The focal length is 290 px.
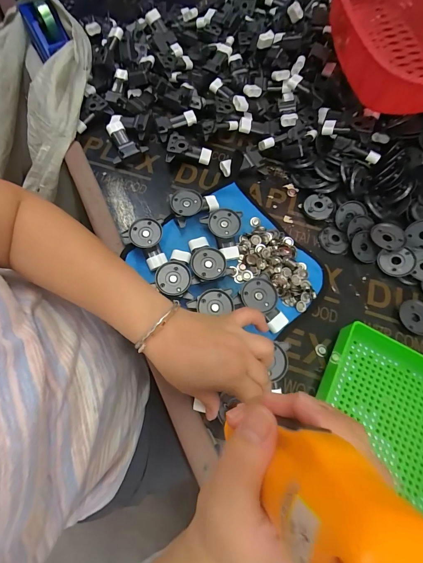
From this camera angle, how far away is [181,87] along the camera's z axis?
470mm

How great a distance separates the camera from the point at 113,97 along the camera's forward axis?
0.45 meters

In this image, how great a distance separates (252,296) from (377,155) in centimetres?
27.7

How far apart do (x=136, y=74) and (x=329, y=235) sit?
0.39 metres

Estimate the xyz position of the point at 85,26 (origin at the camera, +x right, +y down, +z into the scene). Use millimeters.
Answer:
(-222, -450, 469)

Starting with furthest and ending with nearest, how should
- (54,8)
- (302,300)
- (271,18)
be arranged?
(271,18) > (54,8) > (302,300)

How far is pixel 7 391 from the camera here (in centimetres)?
21.4

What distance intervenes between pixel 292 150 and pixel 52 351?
16.34 inches

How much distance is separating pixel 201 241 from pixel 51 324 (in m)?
0.20

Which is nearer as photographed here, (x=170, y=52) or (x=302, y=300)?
(x=302, y=300)

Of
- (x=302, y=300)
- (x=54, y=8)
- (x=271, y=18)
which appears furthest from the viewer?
(x=271, y=18)

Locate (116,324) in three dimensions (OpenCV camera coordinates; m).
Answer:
(-0.090, 0.040, 0.271)

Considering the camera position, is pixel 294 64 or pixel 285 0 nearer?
pixel 294 64

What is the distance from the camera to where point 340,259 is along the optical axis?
16.18 inches

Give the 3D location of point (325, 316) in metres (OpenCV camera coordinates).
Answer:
(0.143, 0.043, 0.384)

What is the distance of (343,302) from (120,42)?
51.9 cm

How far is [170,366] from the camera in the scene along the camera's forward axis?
0.26 metres

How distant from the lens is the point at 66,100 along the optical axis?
39.4 cm

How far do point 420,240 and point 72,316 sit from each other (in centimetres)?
45.4

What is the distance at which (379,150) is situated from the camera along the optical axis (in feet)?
1.39

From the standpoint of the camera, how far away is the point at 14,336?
0.23 metres

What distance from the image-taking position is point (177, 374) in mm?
257

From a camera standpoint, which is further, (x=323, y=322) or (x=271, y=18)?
(x=271, y=18)
